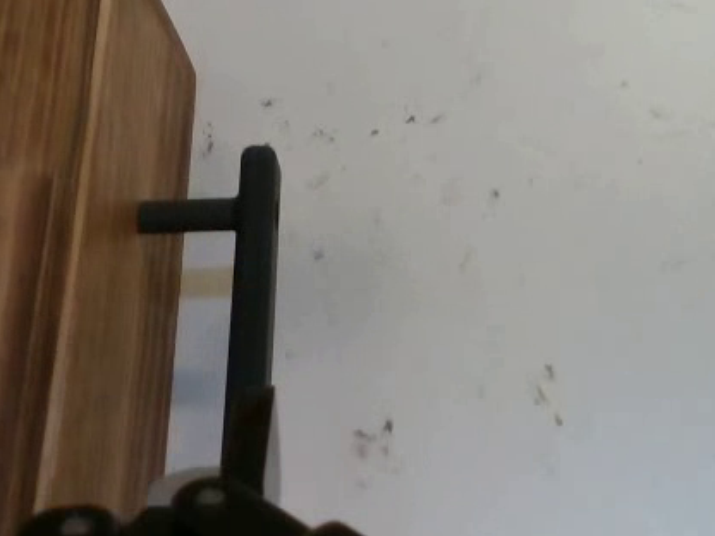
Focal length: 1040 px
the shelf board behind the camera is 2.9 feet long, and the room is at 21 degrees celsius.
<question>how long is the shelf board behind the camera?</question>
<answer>2.9 feet</answer>
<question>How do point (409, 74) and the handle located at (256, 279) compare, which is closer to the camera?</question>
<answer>The handle located at (256, 279).</answer>
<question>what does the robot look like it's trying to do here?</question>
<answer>grab a handle, maybe to open or close something</answer>
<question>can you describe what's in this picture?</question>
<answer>a brown wooden piece of furniture with a black bar handle runs down the left side. the rest is mostly a pale whitish surface with scattered dark scuffs and specks. dark gripper parts poke in at the bottom, close to the handle.</answer>
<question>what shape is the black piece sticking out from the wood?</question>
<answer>it's a long straight bar with a shorter round post joining it to the wood.</answer>
